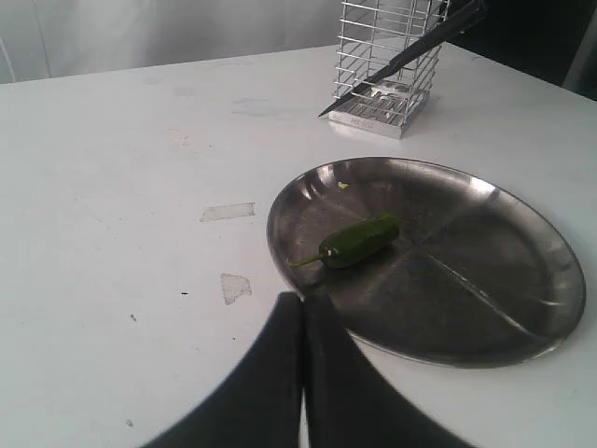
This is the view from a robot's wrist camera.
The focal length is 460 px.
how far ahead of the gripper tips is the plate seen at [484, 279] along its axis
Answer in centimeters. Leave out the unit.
22.0
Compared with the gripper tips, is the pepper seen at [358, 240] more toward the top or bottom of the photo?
top
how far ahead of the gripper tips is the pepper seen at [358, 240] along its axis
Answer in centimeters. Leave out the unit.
22.5
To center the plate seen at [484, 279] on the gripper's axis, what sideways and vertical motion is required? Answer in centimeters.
right 14.6 and down 11.3
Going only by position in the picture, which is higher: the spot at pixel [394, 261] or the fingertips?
the spot at pixel [394, 261]
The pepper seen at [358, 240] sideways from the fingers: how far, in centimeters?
right 4.6
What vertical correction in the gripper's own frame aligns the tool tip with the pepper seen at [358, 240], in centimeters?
down 8.1
